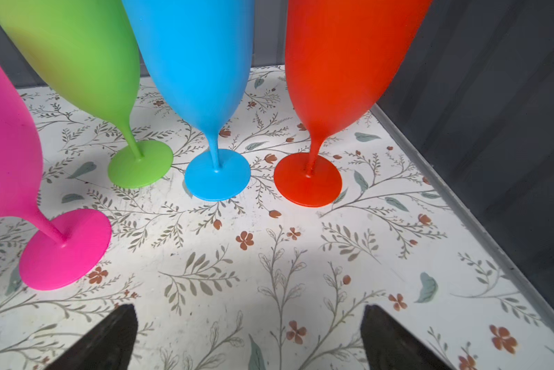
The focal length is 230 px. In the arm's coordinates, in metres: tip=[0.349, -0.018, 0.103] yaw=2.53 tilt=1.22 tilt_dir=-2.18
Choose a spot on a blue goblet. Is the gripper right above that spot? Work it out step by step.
Blue goblet: pixel (190, 20)
Going straight down, the gripper lands at: (246, 359)
Offset right in the image ≈ -0.030 m
Offset up in the image ≈ 0.116 m
Image right, in the arm's axes = (cos(yaw), sin(yaw)) = (cos(2.53), sin(2.53)) = (-0.819, 0.574)
Image up, in the arm's axes = (-sin(yaw), cos(yaw)) = (-0.574, -0.819)
Move = offset right × image right + offset up × image up = -0.030 × (-0.819, 0.574) + 0.116 × (-0.574, -0.819) = (-0.042, -0.112) m
New position = tip + move = (0.349, -0.018) + (-0.042, -0.112) = (0.307, -0.130) m
Distance to move = √((-0.042)² + (-0.112)²) = 0.120 m
Lined up (within 0.02 m)? 0.120 ≥ 0.02, so no
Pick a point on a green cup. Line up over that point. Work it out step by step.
Green cup: pixel (64, 22)
Going straight down, the gripper lands at: (246, 359)
Offset right in the image ≈ -0.111 m
Offset up in the image ≈ 0.138 m
Image right, in the arm's axes = (cos(yaw), sin(yaw)) = (cos(2.53), sin(2.53)) = (-0.819, 0.574)
Image up, in the arm's axes = (-sin(yaw), cos(yaw)) = (-0.574, -0.819)
Move = offset right × image right + offset up × image up = -0.111 × (-0.819, 0.574) + 0.138 × (-0.574, -0.819) = (0.012, -0.177) m
New position = tip + move = (0.349, -0.018) + (0.012, -0.177) = (0.361, -0.195) m
Distance to move = √(0.012² + (-0.177)²) = 0.177 m
Lined up already (within 0.02 m)? 0.177 ≥ 0.02, so no
